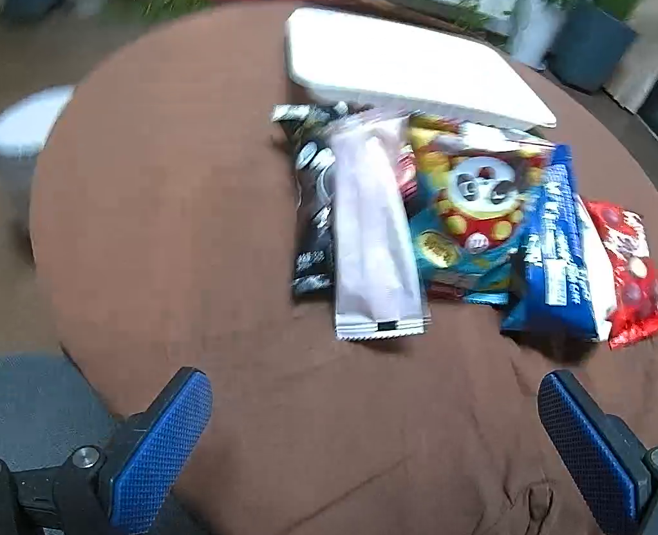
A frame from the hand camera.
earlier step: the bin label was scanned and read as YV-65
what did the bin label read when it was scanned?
the bin label read YV-65.

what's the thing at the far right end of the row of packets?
a shiny red packet

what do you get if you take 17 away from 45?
45 minus 17 is 28.

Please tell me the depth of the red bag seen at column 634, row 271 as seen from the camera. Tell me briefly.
Approximately 22.9 cm.

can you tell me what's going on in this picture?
a gripper with two blue-padded fingers is over a round table with a brown cover, where a row of colorful packets sits in front of a white tray.

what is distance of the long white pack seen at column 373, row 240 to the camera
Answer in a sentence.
The long white pack seen at column 373, row 240 sits about 21.9 cm away.

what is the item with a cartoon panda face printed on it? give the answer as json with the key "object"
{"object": "snack packet"}

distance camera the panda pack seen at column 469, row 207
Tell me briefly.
Somewhere near 23.0 cm.

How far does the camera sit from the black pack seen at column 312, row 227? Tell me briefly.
Estimated at 23.2 cm.

